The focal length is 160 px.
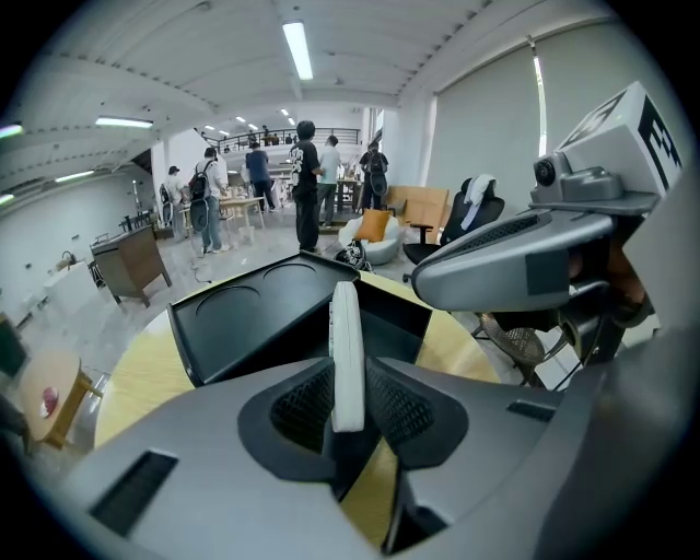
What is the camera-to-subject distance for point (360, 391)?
0.086 meters

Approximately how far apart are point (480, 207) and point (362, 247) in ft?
4.382

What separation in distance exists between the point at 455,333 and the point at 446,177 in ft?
8.793

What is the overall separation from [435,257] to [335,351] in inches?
3.34

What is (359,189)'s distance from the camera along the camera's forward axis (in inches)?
167.52

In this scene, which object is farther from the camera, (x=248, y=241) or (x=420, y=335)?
(x=248, y=241)

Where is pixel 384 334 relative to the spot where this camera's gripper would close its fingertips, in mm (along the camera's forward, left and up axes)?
(135, -47, -32)

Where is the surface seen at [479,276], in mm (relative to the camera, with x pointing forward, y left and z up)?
(68, -64, 1)

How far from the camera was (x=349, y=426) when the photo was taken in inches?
3.00

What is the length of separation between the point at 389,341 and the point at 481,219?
1589 mm

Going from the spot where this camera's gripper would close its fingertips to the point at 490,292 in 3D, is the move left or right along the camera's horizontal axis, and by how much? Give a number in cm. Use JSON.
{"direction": "right", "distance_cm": 6.3}

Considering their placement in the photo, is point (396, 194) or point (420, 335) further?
point (396, 194)

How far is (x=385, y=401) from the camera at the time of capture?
79mm

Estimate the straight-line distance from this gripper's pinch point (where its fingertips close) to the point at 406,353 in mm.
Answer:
137

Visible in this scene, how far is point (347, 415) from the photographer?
7.9 centimetres

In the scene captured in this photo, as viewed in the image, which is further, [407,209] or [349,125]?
[349,125]

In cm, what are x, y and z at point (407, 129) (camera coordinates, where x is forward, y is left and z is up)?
(249.1, -115.3, 293.2)

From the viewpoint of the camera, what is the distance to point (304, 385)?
0.233ft

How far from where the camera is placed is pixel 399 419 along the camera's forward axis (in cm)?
7.1

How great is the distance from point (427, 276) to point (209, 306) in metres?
0.238

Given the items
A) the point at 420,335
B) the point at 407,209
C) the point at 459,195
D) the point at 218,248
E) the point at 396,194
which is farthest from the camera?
the point at 396,194

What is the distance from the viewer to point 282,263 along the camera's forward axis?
0.957 feet

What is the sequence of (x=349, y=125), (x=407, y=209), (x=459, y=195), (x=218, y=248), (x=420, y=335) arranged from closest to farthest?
1. (x=420, y=335)
2. (x=459, y=195)
3. (x=218, y=248)
4. (x=407, y=209)
5. (x=349, y=125)

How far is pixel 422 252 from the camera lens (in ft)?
4.751

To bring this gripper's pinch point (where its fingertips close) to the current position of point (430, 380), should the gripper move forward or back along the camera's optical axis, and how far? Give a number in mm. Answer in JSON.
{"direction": "back", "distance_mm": 43}

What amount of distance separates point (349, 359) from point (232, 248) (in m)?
3.058

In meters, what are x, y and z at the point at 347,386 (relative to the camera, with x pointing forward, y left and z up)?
(0.088, 0.001, -0.064)
